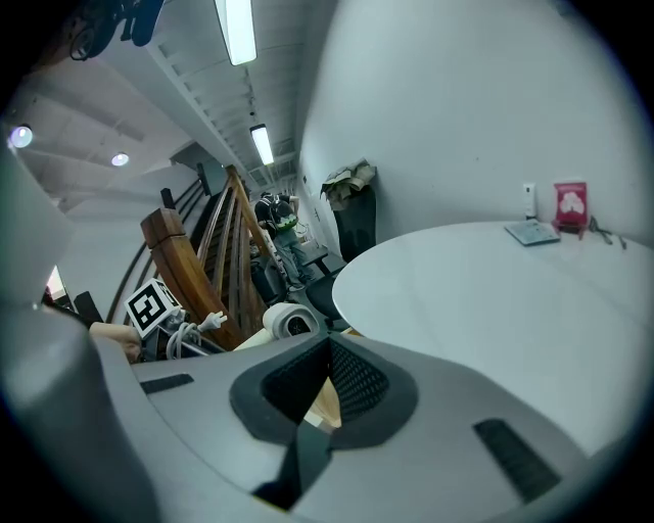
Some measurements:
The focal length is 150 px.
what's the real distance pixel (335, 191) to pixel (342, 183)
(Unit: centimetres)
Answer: 14.0
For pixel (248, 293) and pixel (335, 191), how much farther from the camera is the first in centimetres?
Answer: 46.1
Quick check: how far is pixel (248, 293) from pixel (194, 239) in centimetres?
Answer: 219.4
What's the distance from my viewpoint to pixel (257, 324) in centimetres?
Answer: 133.9
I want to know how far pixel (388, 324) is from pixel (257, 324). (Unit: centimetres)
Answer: 145.3
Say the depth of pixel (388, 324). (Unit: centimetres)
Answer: 22.7
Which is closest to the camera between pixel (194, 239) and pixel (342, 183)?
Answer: pixel (342, 183)
